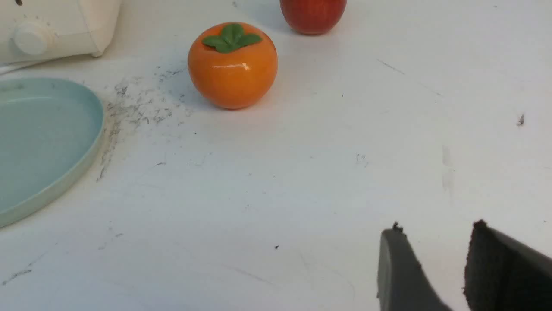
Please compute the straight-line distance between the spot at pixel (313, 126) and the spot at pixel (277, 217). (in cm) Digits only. 10.5
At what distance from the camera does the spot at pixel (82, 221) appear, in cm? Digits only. 27.5
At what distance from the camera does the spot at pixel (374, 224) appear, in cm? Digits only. 26.4
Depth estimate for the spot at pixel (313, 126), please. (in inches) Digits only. 13.5
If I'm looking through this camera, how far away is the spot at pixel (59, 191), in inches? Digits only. 11.5
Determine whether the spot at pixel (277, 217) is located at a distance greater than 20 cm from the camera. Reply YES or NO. YES
